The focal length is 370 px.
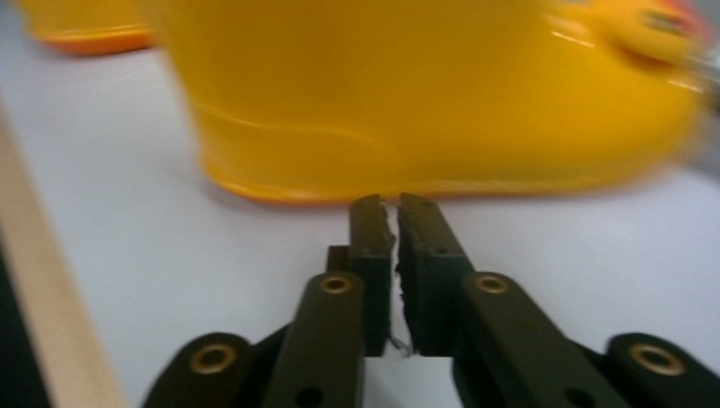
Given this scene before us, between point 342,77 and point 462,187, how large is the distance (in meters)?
0.06

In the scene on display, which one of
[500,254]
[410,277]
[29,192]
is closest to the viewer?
[410,277]

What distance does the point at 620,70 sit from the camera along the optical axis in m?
0.13

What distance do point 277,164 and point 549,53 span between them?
0.316ft

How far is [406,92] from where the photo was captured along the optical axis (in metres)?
0.12

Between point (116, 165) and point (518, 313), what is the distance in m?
0.19

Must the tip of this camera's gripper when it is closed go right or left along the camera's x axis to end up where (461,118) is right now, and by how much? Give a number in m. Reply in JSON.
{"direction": "right", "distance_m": 0.026}

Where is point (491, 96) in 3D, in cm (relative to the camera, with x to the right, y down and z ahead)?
(4.4, -3.6, 12.3)

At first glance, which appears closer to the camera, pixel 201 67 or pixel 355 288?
pixel 355 288

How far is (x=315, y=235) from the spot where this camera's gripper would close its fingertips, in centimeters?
4.2

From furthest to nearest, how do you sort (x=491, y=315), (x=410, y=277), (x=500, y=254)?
(x=500, y=254) > (x=410, y=277) > (x=491, y=315)

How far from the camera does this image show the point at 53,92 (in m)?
0.22

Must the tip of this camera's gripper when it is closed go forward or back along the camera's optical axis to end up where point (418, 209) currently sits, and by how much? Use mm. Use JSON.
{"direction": "back", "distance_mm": 18}

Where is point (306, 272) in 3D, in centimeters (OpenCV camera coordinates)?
(-2.0, 2.6, 13.8)

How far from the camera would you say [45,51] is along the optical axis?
242mm

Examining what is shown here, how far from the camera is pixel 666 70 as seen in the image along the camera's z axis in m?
0.13

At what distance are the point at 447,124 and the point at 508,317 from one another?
0.08 meters

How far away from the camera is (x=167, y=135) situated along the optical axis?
0.615 feet

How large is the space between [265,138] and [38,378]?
0.11m

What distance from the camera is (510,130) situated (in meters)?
0.13

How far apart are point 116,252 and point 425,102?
0.14 m

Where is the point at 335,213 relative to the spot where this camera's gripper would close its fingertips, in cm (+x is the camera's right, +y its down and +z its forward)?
(-1.8, -0.3, 3.6)

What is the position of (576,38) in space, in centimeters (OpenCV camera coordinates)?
(6.4, -4.9, 10.9)

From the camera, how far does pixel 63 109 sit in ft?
0.68

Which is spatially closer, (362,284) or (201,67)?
(362,284)

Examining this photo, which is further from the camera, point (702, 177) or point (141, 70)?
point (141, 70)

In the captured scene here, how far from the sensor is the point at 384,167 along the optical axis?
0.13 meters
